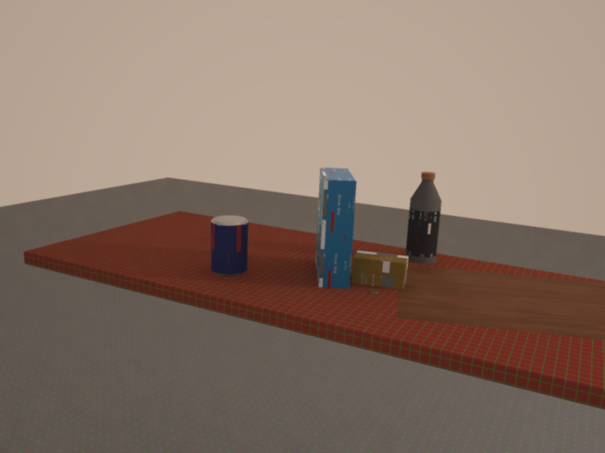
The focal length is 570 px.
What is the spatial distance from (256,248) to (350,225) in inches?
13.45

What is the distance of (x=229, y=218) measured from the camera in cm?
115.1

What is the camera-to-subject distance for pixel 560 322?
981 millimetres

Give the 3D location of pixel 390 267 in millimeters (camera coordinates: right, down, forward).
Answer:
(170, 79, 1103)

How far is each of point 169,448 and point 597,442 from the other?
57.16 inches

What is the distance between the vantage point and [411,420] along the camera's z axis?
2060 millimetres

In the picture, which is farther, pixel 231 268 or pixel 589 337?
pixel 231 268

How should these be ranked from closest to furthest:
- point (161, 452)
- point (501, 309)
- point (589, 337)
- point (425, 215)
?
point (589, 337) → point (501, 309) → point (425, 215) → point (161, 452)

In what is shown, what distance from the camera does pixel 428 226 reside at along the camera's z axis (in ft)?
4.141

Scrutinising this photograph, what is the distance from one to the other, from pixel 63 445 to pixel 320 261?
126.9cm

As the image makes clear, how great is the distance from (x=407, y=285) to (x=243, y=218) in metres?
0.354

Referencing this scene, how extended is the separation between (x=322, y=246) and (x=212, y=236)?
0.225 meters

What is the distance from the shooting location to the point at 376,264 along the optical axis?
43.68 inches

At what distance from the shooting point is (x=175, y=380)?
2.271 m

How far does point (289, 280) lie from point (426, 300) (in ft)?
0.882

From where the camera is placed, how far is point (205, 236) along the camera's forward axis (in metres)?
1.432

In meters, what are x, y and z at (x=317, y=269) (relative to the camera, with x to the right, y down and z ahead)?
(0.030, 0.088, 1.182)

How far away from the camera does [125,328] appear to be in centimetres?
272.1

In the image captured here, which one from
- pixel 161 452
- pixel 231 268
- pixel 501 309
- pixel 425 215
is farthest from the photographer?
pixel 161 452

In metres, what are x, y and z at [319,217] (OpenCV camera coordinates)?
(0.035, -0.019, 1.170)

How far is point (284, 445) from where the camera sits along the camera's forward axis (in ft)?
6.197

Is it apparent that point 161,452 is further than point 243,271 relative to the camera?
Yes

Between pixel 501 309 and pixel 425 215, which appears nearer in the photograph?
pixel 501 309
